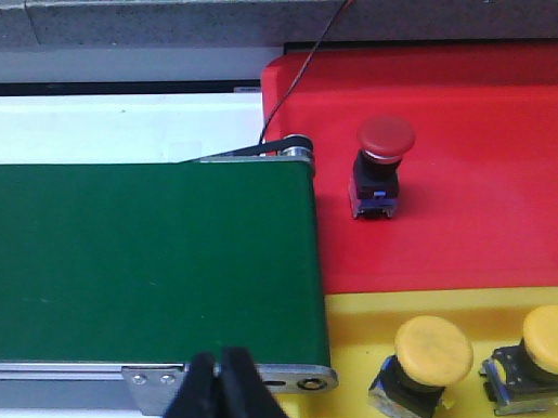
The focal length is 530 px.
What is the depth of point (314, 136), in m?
0.47
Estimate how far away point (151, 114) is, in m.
0.51
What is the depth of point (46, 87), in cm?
53.8
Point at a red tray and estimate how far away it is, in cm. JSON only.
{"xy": [480, 219], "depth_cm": 40.5}
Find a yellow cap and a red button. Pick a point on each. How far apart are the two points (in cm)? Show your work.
Yellow cap: pixel (433, 351), depth ≈ 26.6 cm
Red button: pixel (386, 135), depth ≈ 35.8 cm
Difference across the image ≈ 12.6 cm
Depth difference = 35.8 − 26.6 = 9.2 cm
Total distance = √(difference across the image² + depth difference²) = √(12.6² + 9.2²) = 15.6 cm
